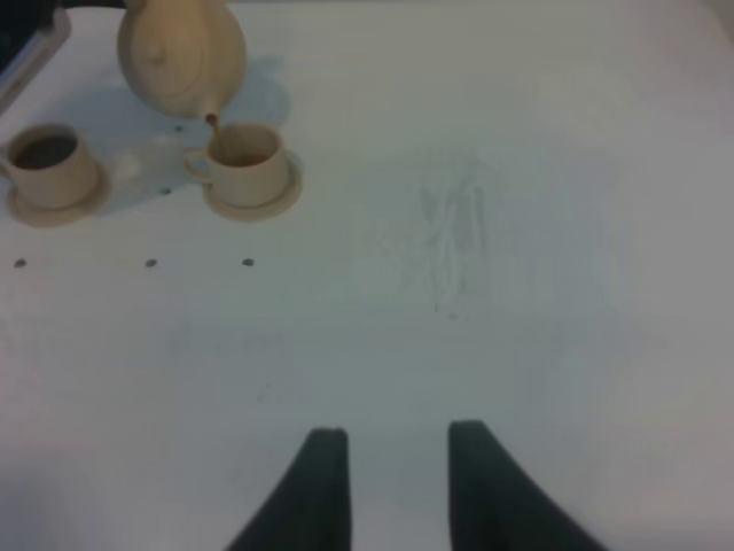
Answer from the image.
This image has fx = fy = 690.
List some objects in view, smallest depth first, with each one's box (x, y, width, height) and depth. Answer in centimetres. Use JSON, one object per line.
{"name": "beige cup", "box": [185, 125, 106, 84], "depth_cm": 47.2}
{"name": "beige cup", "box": [0, 125, 100, 85], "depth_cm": 48.9}
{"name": "beige saucer", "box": [7, 165, 103, 63], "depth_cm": 50.6}
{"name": "beige saucer", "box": [203, 162, 100, 60], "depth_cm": 51.6}

